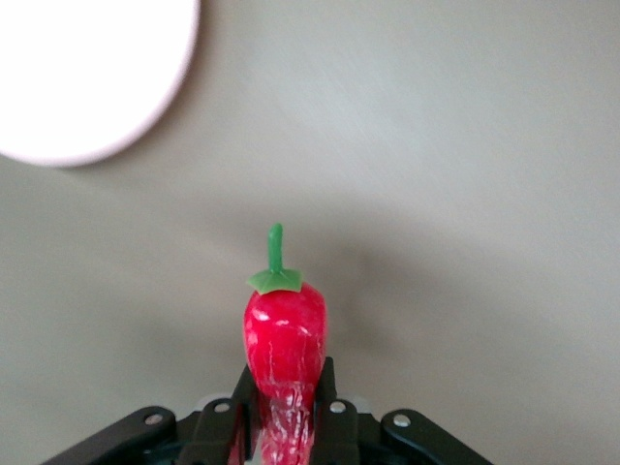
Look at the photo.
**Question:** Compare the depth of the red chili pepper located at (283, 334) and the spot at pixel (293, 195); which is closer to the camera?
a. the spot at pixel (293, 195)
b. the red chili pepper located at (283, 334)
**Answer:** b. the red chili pepper located at (283, 334)

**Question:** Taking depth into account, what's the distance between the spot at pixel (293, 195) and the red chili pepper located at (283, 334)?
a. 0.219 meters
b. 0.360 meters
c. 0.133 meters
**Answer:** c. 0.133 meters

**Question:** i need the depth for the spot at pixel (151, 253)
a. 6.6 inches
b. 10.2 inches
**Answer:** b. 10.2 inches

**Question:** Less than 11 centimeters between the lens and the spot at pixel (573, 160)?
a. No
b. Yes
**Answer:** a. No

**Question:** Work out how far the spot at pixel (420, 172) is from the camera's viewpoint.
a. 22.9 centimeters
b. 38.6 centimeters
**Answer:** a. 22.9 centimeters

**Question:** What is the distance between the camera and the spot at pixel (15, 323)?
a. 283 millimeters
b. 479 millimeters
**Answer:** a. 283 millimeters

